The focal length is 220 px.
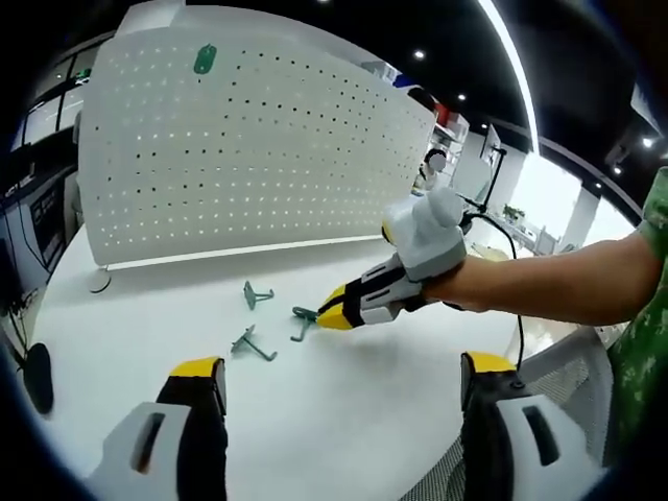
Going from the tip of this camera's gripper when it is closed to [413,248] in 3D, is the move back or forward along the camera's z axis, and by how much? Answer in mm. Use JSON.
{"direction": "forward", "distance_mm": 58}

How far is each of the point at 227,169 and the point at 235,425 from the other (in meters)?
0.323

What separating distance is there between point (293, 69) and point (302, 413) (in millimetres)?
439

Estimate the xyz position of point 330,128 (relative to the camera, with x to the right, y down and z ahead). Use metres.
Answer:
(-0.016, -0.219, 0.337)

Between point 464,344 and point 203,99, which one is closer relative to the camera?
point 203,99

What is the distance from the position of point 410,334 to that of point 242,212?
1.077 feet

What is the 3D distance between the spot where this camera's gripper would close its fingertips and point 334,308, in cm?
11.8

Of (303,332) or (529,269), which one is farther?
(303,332)

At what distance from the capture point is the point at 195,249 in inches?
12.36

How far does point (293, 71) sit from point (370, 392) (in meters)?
0.442

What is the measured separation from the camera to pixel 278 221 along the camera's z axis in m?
0.387

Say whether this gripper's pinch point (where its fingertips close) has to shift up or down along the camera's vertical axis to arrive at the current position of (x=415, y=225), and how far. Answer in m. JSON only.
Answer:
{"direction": "up", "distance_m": 0.076}

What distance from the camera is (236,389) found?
0.173m

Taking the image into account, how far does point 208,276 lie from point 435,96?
5143 mm

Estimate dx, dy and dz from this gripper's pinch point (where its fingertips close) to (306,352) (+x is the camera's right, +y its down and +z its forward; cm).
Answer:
(-3.7, 6.3, 11.7)

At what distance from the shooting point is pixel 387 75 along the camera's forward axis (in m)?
2.135

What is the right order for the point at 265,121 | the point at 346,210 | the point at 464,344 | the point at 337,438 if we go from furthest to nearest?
1. the point at 346,210
2. the point at 464,344
3. the point at 265,121
4. the point at 337,438

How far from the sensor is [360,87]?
31.2 centimetres

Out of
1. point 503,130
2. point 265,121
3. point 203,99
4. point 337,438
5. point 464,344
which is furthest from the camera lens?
point 503,130

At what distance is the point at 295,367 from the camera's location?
8.58 inches

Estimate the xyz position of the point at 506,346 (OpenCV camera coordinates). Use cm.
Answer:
(33.1, 17.9, 31.7)

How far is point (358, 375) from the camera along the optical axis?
9.04 inches

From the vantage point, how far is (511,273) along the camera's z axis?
0.170m

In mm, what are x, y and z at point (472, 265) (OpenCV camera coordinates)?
(131, 10, 190)

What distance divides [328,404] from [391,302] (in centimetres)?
12.5

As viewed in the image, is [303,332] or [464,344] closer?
[303,332]

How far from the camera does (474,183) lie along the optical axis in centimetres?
435.2
